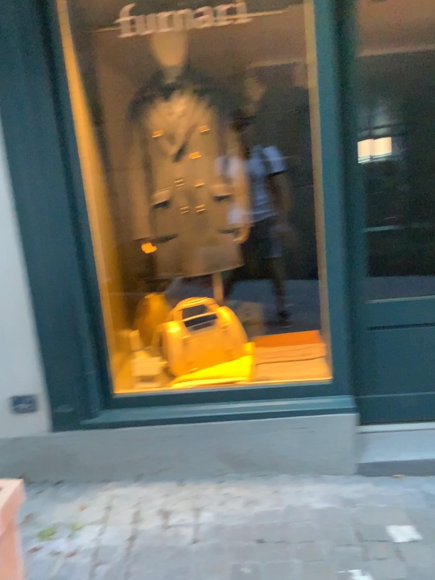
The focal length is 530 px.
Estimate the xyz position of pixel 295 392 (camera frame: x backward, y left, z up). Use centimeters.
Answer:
(-226, -34, -44)

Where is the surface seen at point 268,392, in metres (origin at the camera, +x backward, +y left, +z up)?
(-2.25, -0.22, -0.44)

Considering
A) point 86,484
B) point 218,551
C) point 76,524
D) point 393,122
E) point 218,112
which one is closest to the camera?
point 218,551

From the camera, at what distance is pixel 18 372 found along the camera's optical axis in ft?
7.16

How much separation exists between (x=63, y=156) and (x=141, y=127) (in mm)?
556

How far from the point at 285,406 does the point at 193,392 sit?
1.30 feet

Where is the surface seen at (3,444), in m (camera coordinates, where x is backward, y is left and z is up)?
(-2.22, 0.90, -0.65)

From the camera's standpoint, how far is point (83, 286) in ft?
7.19

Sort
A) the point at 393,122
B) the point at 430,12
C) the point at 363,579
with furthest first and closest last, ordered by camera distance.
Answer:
1. the point at 430,12
2. the point at 393,122
3. the point at 363,579

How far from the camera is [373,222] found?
2205 mm

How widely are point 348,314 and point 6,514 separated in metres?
1.66

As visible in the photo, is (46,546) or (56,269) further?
(56,269)

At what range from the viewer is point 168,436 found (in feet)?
7.25

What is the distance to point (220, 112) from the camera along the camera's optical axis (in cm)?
249

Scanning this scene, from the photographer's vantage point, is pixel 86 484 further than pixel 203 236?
No

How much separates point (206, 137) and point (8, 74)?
92 cm

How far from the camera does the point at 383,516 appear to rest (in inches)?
74.3

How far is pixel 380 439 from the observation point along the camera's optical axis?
2.22m

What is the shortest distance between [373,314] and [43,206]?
1.47 meters

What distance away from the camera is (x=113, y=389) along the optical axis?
246 centimetres

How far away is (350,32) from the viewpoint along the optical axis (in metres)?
2.00

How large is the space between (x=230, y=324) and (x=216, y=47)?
1794 mm
